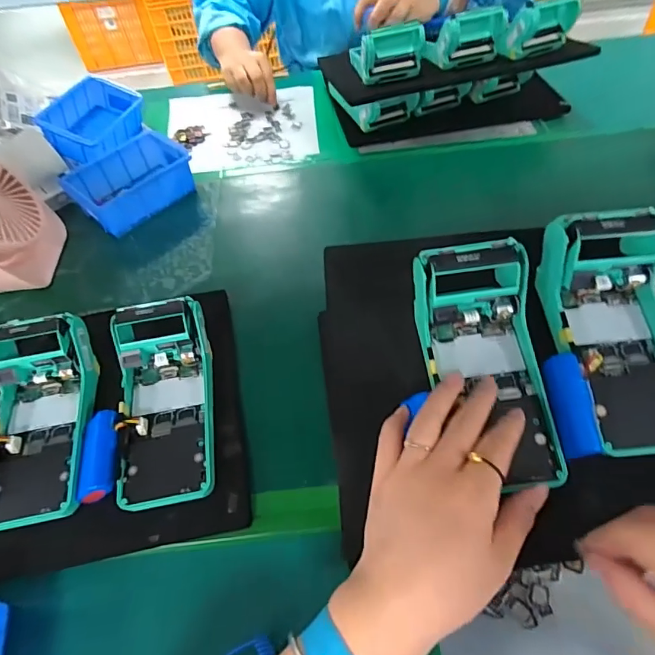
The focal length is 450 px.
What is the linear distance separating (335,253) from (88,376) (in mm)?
250

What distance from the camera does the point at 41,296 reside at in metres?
0.51

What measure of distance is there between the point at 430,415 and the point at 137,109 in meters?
0.69

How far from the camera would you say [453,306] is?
327 millimetres

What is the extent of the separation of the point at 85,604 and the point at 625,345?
44.3cm

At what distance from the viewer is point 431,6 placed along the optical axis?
671mm

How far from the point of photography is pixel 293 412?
43.5 centimetres

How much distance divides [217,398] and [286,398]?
68mm

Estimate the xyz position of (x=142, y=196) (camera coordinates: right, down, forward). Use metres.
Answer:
(-0.229, -0.161, 0.553)

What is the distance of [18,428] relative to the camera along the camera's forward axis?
0.39m

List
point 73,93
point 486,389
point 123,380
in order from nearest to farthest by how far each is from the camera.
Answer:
point 486,389 → point 123,380 → point 73,93

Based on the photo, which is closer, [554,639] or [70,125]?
[554,639]

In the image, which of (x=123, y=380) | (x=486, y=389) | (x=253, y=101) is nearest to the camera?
(x=486, y=389)

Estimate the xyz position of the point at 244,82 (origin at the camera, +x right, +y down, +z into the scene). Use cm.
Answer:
(-13.0, -38.1, 70.0)

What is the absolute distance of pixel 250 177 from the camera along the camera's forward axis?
2.086ft

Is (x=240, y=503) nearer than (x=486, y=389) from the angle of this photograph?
No

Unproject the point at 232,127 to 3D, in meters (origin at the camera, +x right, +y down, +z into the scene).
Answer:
(-0.152, -0.320, 0.718)

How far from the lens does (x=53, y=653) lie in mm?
319

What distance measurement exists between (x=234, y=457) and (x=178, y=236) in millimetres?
301

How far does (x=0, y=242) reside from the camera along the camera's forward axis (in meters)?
0.46

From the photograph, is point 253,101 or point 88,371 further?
point 253,101

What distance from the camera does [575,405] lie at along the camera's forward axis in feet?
1.02

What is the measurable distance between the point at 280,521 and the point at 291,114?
0.62 meters
